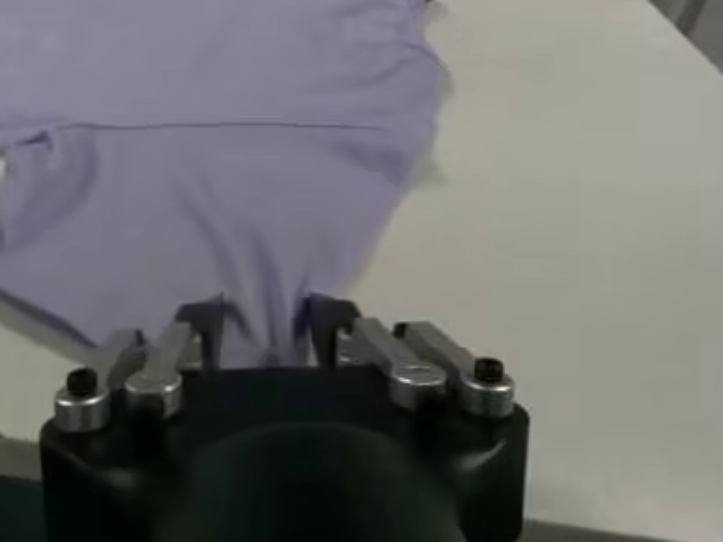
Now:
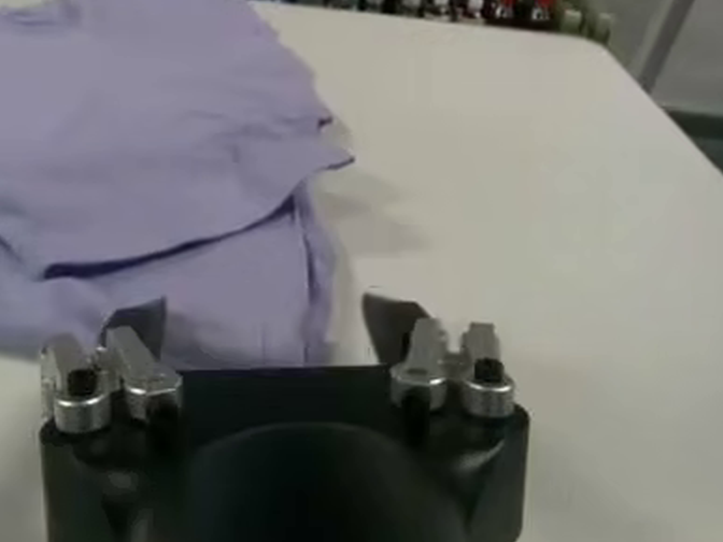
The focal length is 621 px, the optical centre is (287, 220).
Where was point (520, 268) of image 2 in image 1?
[536, 125]
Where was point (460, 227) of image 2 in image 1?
[489, 97]
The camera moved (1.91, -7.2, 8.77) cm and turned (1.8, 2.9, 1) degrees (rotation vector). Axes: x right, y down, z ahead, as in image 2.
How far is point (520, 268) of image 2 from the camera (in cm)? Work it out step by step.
In image 1: (536, 125)
Lens distortion: small
With the camera's turn undone = (536, 125) rotated by (-1.8, -2.9, -1) degrees = (498, 142)
Shift in y = 142 − 268 = -126 px
Pixels from centre = 142 − 220 = -78 px
Depth = (focal length × move down − pixels from centre × move ahead) ÷ shift = (621 × (-7.2) − (-78) × 8.77) ÷ (-126) = (-4471.2 − (-684.06)) ÷ (-126) = -3787.14 ÷ (-126) = 30.1 cm
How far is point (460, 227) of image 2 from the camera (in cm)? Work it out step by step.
In image 1: (489, 97)
Lens distortion: small
With the camera's turn undone = (489, 97) rotated by (-1.8, -2.9, -1) degrees = (452, 116)
Shift in y = 116 − 227 = -111 px
Pixels from centre = 116 − 220 = -104 px
Depth = (focal length × move down − pixels from centre × move ahead) ÷ shift = (621 × (-7.2) − (-104) × 8.77) ÷ (-111) = (-4471.2 − (-912.08)) ÷ (-111) = -3559.12 ÷ (-111) = 32.1 cm
